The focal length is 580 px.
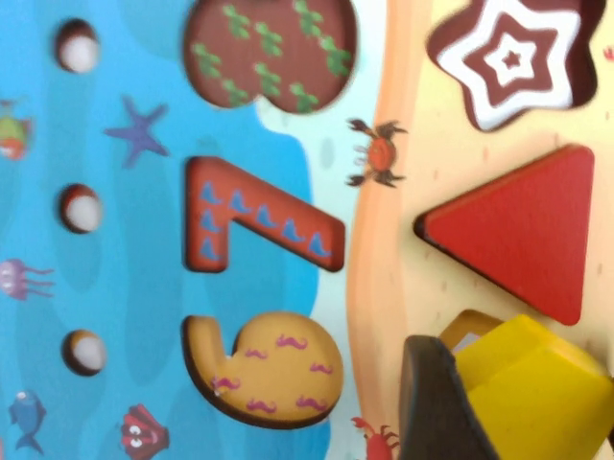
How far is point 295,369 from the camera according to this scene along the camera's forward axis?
137 millimetres

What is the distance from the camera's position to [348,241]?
0.127 m

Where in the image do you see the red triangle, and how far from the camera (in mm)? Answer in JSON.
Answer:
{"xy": [523, 230], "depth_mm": 114}

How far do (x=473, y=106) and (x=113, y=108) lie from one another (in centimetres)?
8.0

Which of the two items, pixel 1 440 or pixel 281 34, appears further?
pixel 1 440

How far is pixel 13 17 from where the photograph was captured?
138 mm

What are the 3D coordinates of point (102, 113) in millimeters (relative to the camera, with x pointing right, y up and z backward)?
(-48, 28, -135)

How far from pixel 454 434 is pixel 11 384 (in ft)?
0.400

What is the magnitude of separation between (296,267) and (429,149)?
0.127 ft

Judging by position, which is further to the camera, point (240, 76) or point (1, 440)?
point (1, 440)

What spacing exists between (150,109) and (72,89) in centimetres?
2.0

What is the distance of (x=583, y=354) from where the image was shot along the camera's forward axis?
0.378ft

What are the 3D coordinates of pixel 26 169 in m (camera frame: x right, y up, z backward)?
(-0.068, 0.016, -0.142)

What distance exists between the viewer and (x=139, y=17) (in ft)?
0.431

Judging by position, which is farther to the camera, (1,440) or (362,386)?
(1,440)

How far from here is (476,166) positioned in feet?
0.392

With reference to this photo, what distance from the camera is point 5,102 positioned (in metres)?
0.141

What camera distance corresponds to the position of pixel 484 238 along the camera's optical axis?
11.5cm
